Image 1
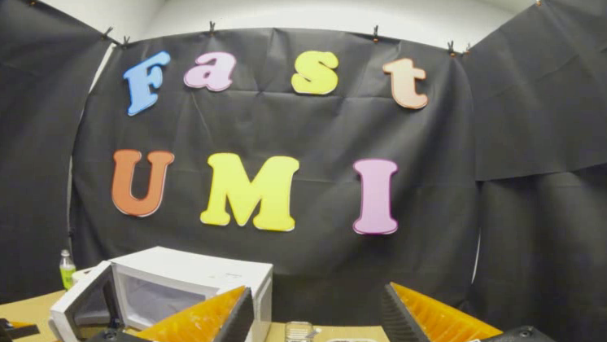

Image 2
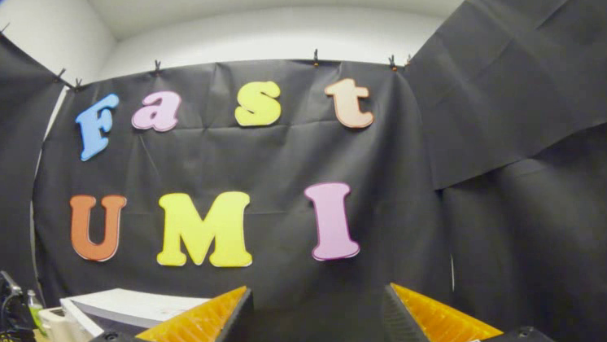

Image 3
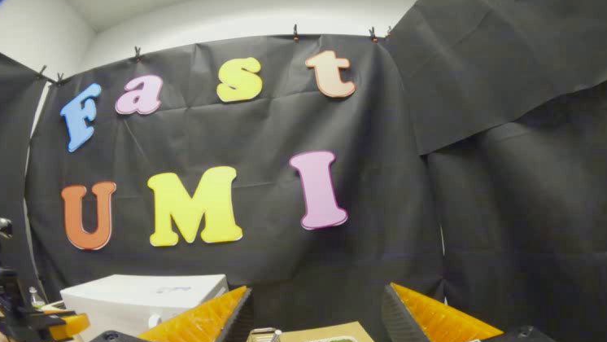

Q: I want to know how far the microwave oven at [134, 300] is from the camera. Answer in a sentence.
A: That's 45 centimetres.
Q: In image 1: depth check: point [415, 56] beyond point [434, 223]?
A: Yes.
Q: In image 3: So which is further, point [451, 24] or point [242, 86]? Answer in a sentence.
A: The more distant is point [242, 86].
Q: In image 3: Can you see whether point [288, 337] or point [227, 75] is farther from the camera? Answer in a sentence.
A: Point [227, 75] is the farther one.
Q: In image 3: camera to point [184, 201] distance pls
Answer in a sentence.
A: The camera is 89 centimetres from point [184, 201].
